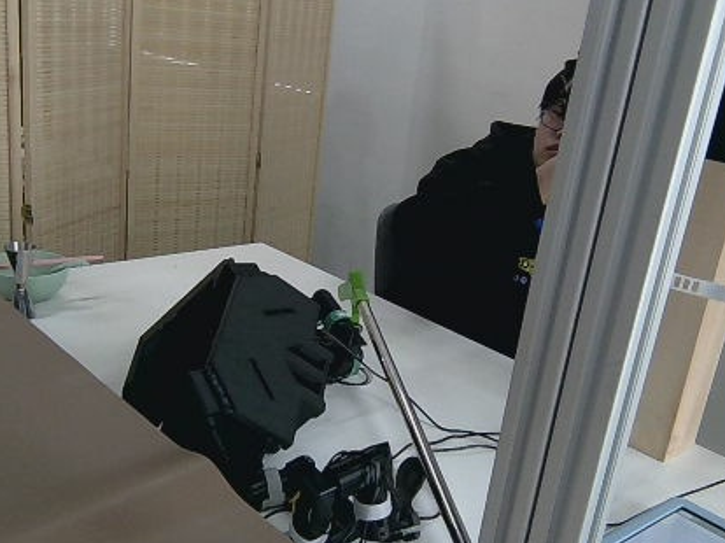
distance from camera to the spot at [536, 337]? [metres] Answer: Approximately 0.427 metres.
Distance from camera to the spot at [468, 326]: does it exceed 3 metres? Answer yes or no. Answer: No.
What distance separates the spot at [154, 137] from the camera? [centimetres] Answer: Approximately 219.4 centimetres.
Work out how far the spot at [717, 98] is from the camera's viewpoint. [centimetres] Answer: Approximately 36.9 centimetres.
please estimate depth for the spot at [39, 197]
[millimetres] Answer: Approximately 1847 millimetres.
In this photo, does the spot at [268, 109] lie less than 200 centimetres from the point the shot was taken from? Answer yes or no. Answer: No.
